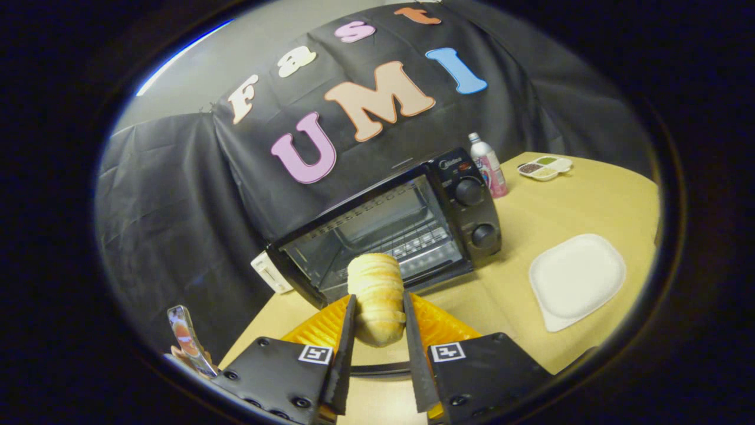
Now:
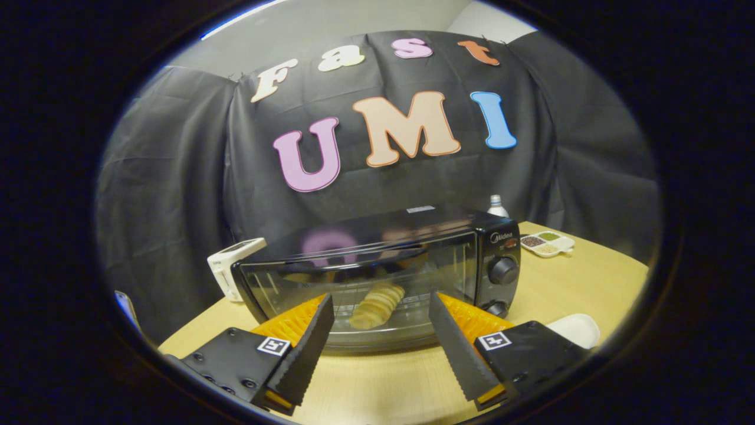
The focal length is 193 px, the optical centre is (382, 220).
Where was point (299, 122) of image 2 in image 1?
[285, 126]
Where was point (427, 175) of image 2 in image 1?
[413, 133]
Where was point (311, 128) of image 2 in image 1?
[298, 127]
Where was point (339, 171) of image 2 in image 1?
[336, 154]
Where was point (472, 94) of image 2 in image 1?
[427, 54]
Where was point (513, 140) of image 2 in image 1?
[483, 83]
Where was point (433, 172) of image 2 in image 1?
[418, 130]
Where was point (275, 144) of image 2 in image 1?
[272, 151]
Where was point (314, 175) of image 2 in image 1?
[316, 165]
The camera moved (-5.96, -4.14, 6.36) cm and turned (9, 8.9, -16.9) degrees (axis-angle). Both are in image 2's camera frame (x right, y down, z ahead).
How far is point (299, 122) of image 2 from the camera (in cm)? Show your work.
Match in image 1: (285, 126)
Lens distortion: too large to triangulate
Depth ≈ 64.2 cm
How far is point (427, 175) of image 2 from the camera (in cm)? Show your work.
Match in image 1: (413, 133)
Lens distortion: too large to triangulate
Depth ≈ 64.1 cm
